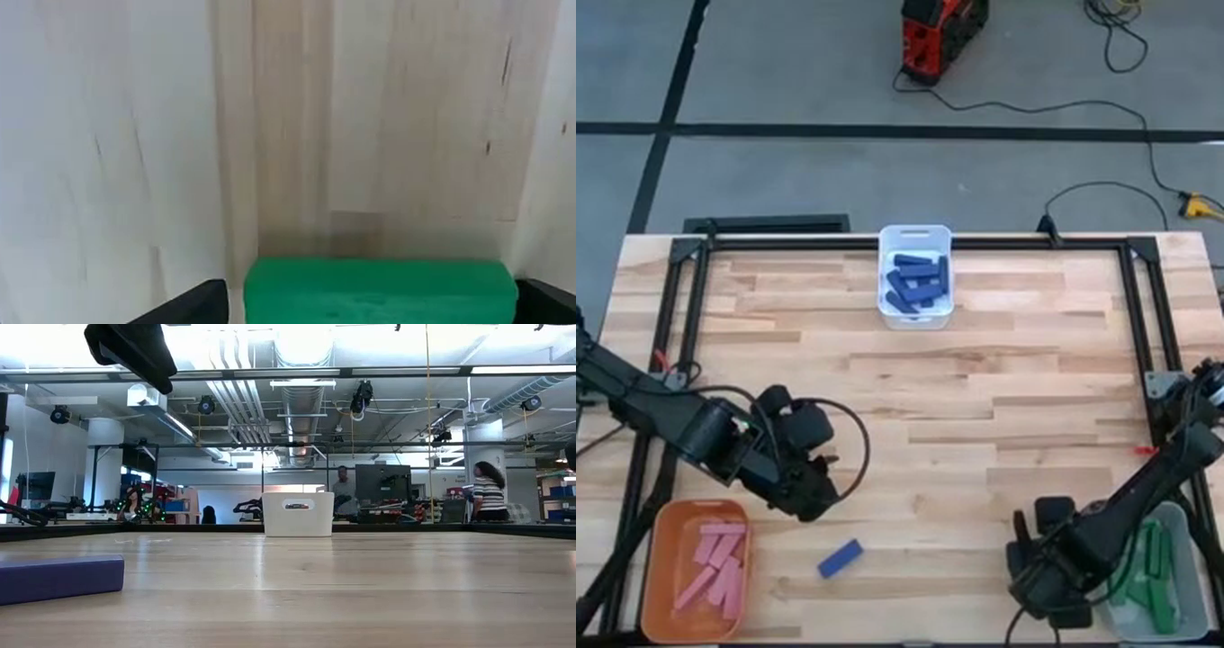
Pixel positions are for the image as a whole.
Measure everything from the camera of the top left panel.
how far left-right is the green block seen at (376,323) relative to the hand
(Unit: cm)
Answer: left 0.3cm
please estimate depth for the green block seen at (376,323)
(A) 9.3cm (B) 5.1cm
Answer: (A) 9.3cm
